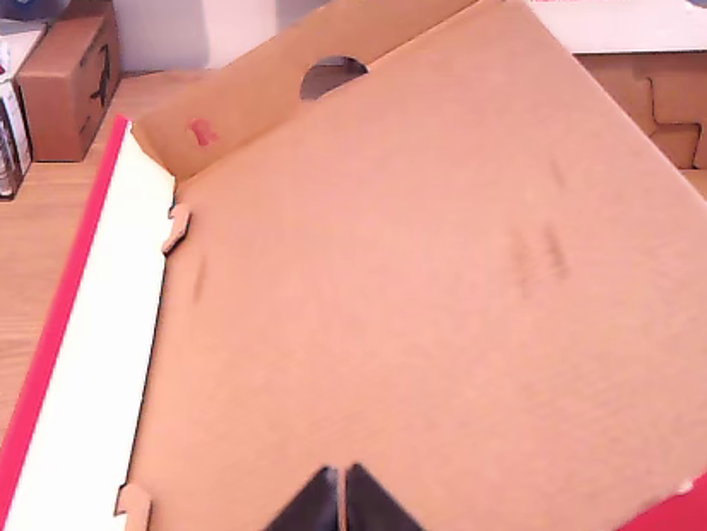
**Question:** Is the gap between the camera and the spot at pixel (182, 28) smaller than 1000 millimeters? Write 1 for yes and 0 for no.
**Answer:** 1

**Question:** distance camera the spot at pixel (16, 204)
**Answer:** 432 millimeters

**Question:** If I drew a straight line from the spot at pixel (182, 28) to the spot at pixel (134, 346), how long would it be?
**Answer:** 367 millimeters

